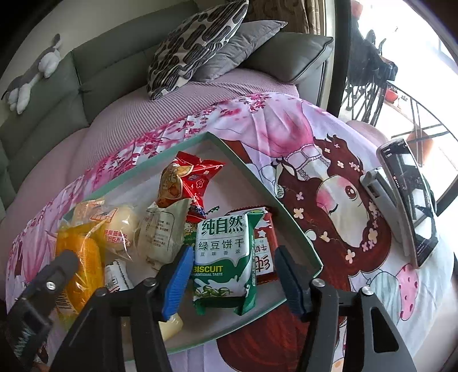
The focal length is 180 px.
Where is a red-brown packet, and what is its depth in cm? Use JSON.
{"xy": [266, 243], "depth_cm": 14.3}
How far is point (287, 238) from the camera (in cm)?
15.6
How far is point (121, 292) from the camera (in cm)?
6.6
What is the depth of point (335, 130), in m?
0.261
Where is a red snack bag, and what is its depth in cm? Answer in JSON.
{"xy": [186, 177], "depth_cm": 16.7}
